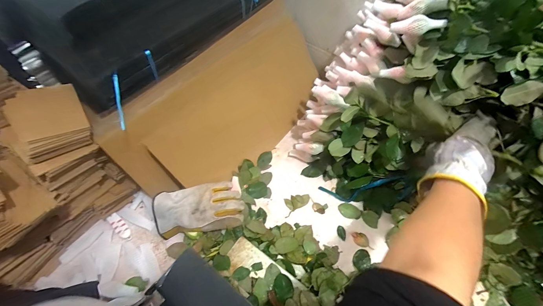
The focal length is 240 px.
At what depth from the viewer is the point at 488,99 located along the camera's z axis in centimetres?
43.7

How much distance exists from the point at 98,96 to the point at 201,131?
0.208 metres

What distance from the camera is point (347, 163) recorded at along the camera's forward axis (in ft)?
1.883

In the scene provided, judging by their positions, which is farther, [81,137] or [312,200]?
[312,200]

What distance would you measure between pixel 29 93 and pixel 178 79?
25.9cm

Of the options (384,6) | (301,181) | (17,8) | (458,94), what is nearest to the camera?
(17,8)

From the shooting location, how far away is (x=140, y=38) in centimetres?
41.9

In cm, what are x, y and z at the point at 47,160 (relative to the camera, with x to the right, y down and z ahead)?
(-35.9, 1.2, 38.0)

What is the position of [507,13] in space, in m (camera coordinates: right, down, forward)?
(0.399, -0.236, 0.402)

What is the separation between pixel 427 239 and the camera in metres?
0.260

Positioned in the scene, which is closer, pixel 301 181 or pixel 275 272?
pixel 275 272

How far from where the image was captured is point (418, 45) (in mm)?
440

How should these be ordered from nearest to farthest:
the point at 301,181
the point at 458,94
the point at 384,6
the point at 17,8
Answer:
1. the point at 17,8
2. the point at 458,94
3. the point at 384,6
4. the point at 301,181

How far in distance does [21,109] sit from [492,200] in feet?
3.003

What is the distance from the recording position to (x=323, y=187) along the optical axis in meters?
0.624

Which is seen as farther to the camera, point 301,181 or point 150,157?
point 301,181

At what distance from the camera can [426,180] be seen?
0.374 m

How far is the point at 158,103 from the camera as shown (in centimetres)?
47.2

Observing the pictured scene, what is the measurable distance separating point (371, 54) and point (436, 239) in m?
0.416

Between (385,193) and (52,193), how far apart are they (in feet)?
2.228

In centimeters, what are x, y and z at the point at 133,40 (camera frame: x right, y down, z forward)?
(-23.8, -19.4, 40.9)

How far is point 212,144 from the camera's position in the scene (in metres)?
0.599

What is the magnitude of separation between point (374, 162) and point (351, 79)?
202 mm
